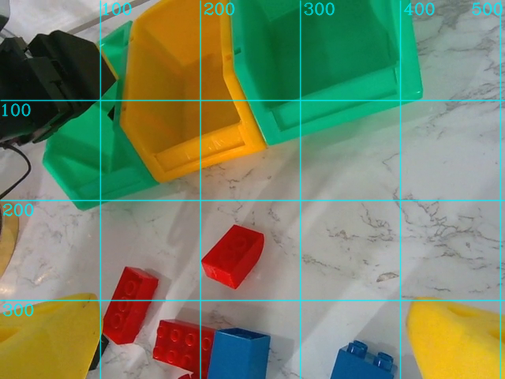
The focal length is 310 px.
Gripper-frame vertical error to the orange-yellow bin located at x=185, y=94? 2.2cm up
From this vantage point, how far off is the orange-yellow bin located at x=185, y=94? roughly 37.3cm
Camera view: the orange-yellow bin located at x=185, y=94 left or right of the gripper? left
